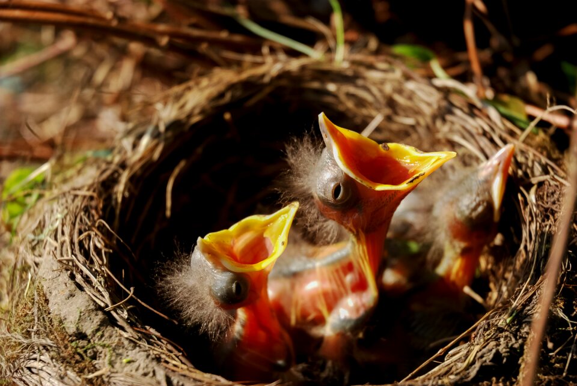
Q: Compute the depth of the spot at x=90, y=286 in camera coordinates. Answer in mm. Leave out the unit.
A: 177
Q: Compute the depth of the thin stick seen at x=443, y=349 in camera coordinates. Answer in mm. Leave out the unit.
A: 173
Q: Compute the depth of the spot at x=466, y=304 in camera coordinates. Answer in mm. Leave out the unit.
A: 199
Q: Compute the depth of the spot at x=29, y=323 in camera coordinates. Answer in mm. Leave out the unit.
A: 174
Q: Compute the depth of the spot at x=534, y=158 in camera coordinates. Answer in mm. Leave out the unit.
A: 194
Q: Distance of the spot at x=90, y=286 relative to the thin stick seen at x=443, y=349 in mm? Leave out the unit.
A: 75
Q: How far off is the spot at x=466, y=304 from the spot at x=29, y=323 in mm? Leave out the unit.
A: 99
